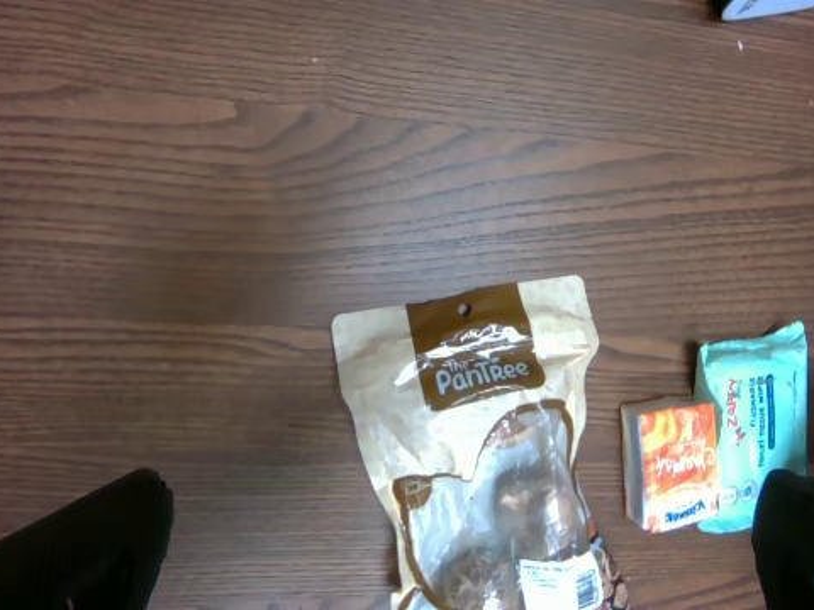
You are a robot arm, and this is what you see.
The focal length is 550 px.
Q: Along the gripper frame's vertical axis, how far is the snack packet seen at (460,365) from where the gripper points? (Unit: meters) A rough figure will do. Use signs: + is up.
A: -0.09
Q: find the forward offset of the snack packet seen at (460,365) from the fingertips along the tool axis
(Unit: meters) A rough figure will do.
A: 0.19
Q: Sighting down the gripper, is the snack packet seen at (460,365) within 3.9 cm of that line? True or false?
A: false
